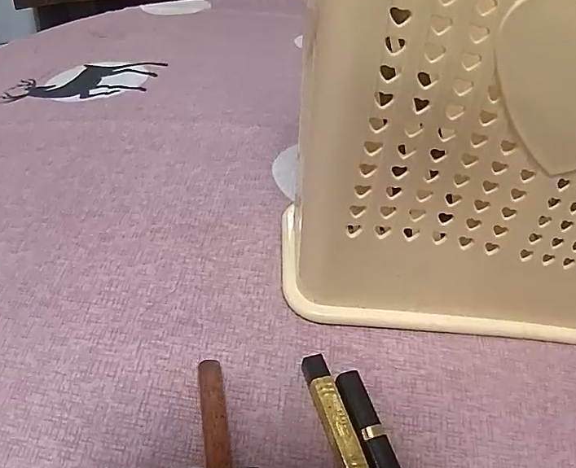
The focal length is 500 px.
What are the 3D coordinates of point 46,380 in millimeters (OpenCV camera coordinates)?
(-74, 43, 136)

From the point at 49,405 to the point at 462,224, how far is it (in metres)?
0.133

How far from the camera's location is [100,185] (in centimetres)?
21.6

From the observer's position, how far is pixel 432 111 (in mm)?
114

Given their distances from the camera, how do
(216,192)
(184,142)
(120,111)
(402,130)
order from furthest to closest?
(120,111)
(184,142)
(216,192)
(402,130)

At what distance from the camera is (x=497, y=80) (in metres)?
0.107

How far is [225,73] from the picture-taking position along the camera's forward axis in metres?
0.322

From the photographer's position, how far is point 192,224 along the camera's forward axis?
19.8 cm

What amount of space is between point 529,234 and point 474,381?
52 mm

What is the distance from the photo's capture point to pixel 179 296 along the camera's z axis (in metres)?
0.168

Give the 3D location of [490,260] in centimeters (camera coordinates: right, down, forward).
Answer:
(6.3, 0.6, 14.8)

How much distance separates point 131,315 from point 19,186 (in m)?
0.106

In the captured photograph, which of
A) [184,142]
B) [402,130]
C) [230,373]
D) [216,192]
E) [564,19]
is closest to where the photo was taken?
[564,19]

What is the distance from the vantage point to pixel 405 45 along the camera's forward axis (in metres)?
0.104

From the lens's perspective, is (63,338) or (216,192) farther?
(216,192)

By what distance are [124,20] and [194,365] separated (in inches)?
15.16

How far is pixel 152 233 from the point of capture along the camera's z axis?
7.58 inches

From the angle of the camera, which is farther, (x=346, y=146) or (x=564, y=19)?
(x=346, y=146)

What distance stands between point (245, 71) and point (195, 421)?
0.838ft

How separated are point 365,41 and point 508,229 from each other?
7.1cm

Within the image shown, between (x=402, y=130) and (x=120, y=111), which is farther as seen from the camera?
(x=120, y=111)

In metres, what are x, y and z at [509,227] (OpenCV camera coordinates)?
(0.065, -0.005, 0.138)

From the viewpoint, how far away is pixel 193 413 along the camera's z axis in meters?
0.134
